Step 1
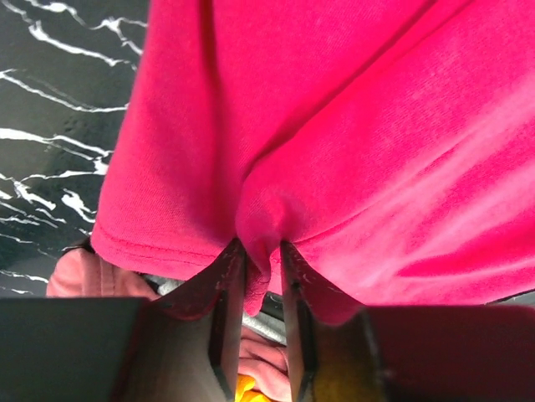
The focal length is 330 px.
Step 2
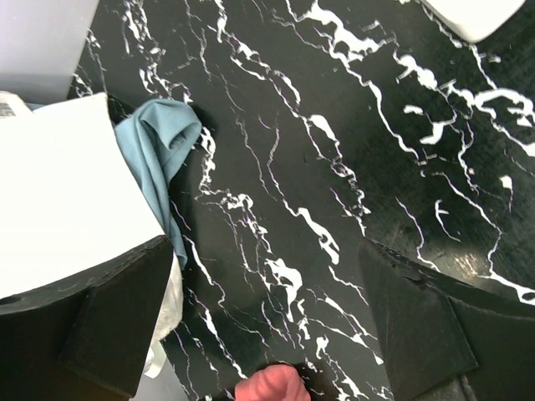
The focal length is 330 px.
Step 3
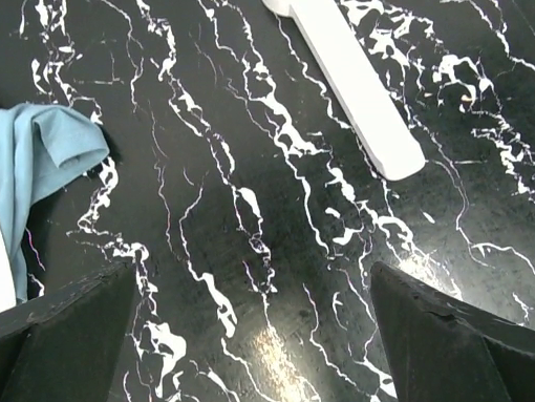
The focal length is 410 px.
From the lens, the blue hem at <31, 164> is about 13 inches away.
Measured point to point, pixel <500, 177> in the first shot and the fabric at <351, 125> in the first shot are 2 inches apart.
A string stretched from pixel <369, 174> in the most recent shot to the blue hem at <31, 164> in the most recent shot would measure 11 inches.
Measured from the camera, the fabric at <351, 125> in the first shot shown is 3 inches away.
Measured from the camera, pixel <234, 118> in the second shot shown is 12 inches away.
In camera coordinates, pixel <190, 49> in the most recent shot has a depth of 14 inches.
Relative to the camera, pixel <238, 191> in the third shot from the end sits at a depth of 5 inches.
